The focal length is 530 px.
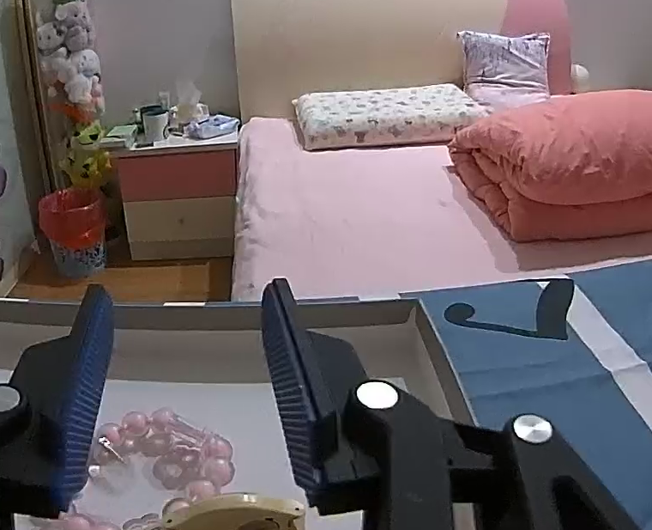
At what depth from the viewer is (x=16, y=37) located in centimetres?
172.0

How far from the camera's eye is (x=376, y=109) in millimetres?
1773

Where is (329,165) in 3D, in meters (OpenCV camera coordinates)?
(0.014, -0.291, 1.552)

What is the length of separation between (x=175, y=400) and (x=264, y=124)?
71.45 inches

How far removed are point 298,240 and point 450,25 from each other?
1.342 meters

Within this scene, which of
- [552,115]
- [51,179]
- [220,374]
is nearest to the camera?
[220,374]

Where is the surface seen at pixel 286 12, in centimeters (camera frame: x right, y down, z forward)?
(-12.1, -96.1, 187.7)

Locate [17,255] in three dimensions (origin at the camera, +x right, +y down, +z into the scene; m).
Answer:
(-1.170, -0.002, 1.796)

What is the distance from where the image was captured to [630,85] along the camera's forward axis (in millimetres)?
2244

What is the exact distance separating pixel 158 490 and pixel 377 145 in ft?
5.205

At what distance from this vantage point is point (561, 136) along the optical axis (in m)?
1.044

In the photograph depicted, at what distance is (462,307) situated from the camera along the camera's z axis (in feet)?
1.123

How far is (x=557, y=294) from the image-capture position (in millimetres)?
348

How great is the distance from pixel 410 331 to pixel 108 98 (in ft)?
6.768

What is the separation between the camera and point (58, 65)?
1.707 m

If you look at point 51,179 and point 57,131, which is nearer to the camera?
point 57,131

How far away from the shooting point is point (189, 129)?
1.864 metres

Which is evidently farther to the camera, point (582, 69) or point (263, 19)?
point (582, 69)

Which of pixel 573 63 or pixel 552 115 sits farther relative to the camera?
pixel 573 63

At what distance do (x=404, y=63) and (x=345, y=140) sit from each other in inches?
22.29

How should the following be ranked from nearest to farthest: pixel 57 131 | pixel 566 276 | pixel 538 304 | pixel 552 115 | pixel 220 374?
pixel 220 374, pixel 538 304, pixel 566 276, pixel 552 115, pixel 57 131

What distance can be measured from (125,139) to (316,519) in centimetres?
186.0

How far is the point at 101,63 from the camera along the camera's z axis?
1.913m
